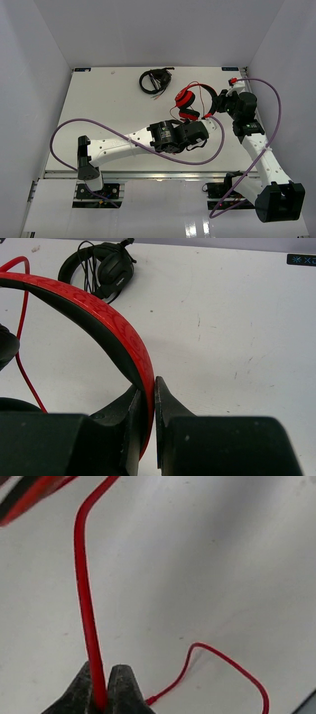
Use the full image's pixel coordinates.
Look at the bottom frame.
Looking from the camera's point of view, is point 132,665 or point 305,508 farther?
point 132,665

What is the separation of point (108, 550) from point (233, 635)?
13.5cm

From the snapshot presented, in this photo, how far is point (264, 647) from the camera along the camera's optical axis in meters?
0.360

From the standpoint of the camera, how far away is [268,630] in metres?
0.358

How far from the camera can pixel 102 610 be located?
0.411 meters

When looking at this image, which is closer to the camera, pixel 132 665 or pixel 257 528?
pixel 257 528

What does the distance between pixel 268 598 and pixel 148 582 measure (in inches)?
4.06

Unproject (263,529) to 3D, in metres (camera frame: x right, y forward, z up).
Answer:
(0.081, 0.352, 0.050)

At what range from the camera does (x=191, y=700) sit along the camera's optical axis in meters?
0.388

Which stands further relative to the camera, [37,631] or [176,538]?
[37,631]

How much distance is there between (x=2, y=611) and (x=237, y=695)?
0.834 feet

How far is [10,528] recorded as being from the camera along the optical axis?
44.0cm

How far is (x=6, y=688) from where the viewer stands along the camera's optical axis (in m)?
0.465

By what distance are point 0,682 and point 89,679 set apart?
1.259 ft

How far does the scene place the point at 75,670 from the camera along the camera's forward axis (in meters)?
0.430

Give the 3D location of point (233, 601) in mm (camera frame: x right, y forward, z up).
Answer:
(61, 366, -6)

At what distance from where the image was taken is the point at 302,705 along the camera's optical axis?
35.4cm
